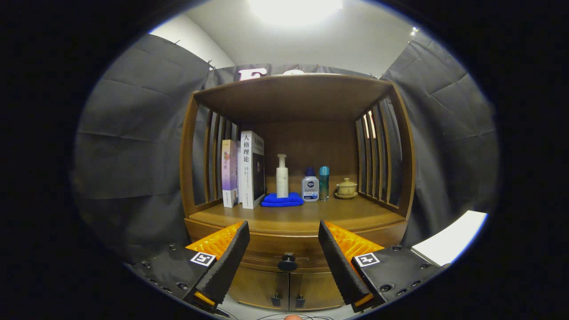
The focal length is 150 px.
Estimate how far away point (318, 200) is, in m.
0.510
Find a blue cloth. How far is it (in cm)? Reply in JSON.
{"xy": [271, 201], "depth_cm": 44.3}
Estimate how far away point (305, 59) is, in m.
1.510
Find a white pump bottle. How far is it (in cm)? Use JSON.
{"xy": [281, 170], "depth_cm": 51.0}
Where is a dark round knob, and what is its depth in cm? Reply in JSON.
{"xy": [287, 265], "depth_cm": 22.2}
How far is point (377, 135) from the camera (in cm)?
39.3
